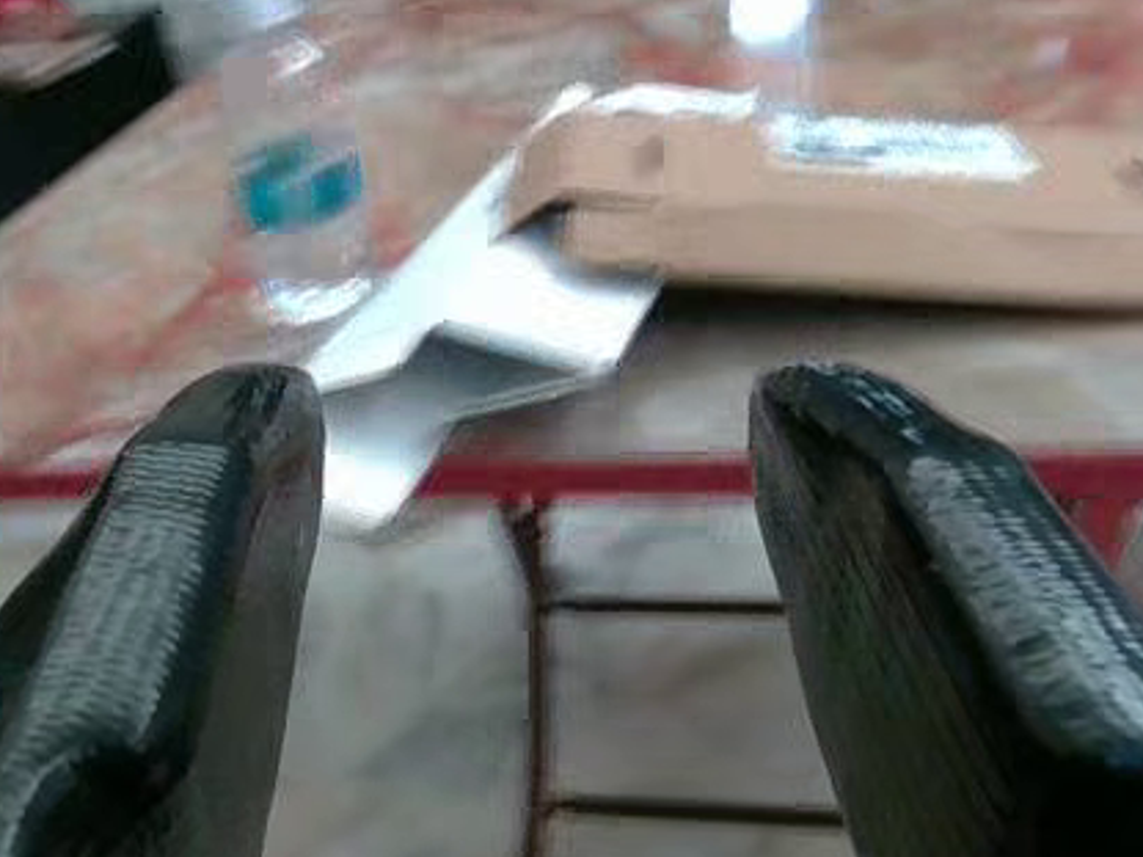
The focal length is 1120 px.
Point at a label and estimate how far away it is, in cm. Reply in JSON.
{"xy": [899, 150], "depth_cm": 43.2}
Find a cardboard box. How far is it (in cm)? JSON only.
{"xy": [893, 210], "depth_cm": 37.4}
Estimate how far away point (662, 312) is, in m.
0.405
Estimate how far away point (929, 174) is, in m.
0.409
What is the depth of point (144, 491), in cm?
7.0
